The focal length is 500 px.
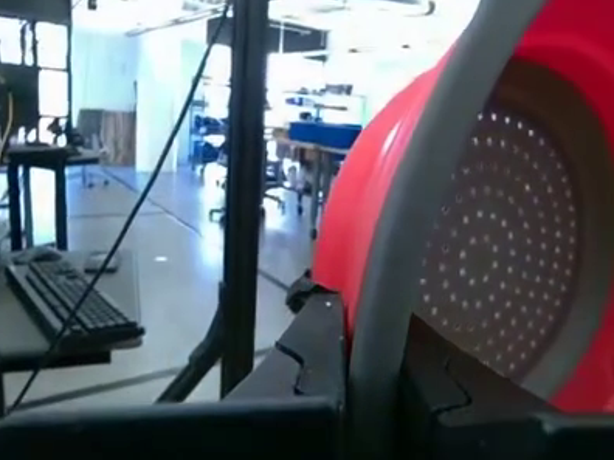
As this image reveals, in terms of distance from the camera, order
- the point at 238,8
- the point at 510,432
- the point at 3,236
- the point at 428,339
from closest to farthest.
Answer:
the point at 510,432 < the point at 428,339 < the point at 238,8 < the point at 3,236

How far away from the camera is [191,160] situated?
5.414m

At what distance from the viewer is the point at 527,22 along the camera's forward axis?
0.074m

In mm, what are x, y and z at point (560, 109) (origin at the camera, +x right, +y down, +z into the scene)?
(84, -40, 164)

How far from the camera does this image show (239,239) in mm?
607

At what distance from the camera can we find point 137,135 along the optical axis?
5289 millimetres

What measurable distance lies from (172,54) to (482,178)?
557.1cm

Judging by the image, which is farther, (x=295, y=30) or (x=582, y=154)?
(x=295, y=30)

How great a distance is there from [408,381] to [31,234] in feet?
13.273

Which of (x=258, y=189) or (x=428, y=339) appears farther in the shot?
(x=258, y=189)

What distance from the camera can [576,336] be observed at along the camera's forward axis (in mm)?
180

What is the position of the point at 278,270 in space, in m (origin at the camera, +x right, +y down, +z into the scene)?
(-0.231, 0.320, 4.037)

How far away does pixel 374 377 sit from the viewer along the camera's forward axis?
0.074m

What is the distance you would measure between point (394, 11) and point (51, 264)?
497.7 centimetres

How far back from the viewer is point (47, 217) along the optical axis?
3799 mm

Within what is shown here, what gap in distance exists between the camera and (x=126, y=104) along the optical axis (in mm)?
5190

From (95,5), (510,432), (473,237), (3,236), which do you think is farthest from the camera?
(95,5)

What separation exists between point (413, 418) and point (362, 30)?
570.0cm

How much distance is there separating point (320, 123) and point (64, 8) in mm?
2811

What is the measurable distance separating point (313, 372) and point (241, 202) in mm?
537

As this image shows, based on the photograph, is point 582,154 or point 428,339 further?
point 582,154

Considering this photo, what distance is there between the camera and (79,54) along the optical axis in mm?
4976

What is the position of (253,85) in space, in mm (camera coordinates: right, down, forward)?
(-61, -163, 564)
